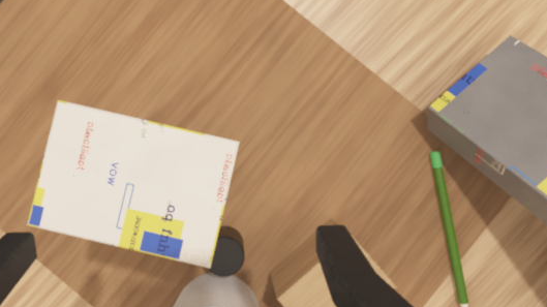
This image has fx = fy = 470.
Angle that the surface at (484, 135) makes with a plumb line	58 degrees
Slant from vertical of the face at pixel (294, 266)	0 degrees
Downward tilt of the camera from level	85 degrees
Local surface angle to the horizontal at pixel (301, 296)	0 degrees
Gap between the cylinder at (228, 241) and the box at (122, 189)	16 mm
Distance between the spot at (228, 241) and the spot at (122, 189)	157 mm
